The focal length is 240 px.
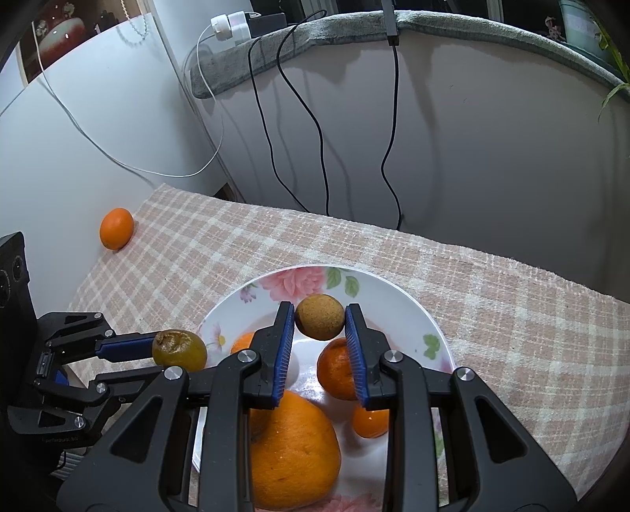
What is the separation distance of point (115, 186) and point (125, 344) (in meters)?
0.409

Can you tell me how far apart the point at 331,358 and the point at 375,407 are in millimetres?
59

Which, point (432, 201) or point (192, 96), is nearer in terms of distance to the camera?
point (432, 201)

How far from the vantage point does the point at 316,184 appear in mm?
479

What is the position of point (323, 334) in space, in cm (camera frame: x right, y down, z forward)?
(0.3, 4.1, 11.0)

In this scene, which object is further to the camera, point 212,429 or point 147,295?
point 147,295

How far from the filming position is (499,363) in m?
0.121

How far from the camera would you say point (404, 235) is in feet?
0.701

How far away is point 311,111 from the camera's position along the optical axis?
0.346m

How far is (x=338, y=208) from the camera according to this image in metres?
0.502

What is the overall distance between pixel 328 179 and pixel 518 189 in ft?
1.117

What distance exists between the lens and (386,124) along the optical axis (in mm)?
307

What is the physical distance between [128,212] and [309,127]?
0.355 metres

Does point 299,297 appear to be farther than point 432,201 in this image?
No

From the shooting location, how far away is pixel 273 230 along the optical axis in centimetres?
25.5

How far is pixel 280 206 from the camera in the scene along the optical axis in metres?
0.597

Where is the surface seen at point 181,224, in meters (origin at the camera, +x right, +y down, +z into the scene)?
(-0.196, -0.035, 0.310)

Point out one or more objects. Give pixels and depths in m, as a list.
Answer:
- brown fruit [319, 317]: 0.110 m
